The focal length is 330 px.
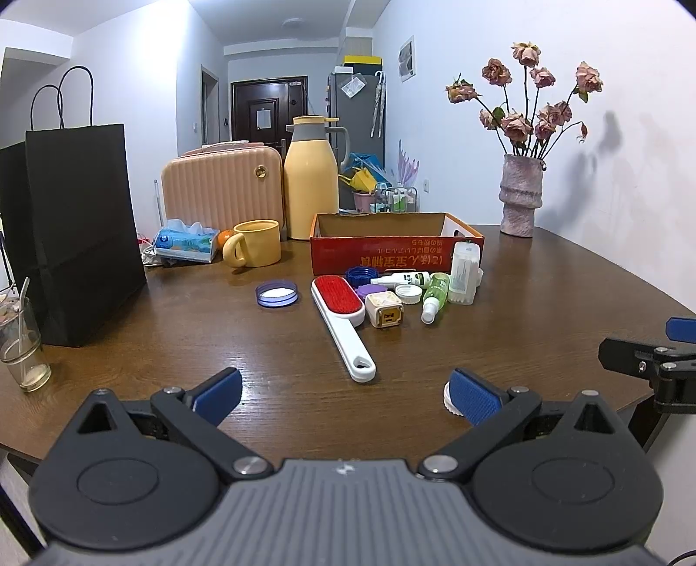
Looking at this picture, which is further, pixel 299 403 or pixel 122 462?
pixel 299 403

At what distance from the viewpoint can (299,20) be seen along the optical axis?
2975 mm

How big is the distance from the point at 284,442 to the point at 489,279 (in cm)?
47.6

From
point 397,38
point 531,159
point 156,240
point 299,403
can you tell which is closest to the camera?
point 299,403

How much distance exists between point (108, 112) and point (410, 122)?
2.81m

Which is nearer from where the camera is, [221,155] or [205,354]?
[205,354]

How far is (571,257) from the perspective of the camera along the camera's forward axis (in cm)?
69.9

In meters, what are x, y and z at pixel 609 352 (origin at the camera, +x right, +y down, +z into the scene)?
(0.155, 0.036, 0.143)

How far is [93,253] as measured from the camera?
15.87 inches

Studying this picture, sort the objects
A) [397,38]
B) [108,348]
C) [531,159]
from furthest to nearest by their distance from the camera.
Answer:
[397,38] > [531,159] > [108,348]

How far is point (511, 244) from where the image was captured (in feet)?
2.56

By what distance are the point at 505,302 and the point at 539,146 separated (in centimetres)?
57.3

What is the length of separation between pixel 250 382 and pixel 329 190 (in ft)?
1.89

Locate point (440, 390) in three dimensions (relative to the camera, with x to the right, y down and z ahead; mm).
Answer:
(97, 103, 316)

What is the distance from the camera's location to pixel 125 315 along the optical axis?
1.500 feet

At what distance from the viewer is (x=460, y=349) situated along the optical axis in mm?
378

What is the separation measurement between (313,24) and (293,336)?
14.514 feet

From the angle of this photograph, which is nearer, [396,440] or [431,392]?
[396,440]

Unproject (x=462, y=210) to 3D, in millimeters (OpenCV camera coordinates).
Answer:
(636, -438, 1677)

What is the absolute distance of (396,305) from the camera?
422 mm

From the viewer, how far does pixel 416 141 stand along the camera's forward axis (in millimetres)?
2243

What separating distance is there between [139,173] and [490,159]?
287.0 cm

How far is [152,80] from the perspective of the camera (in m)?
2.11
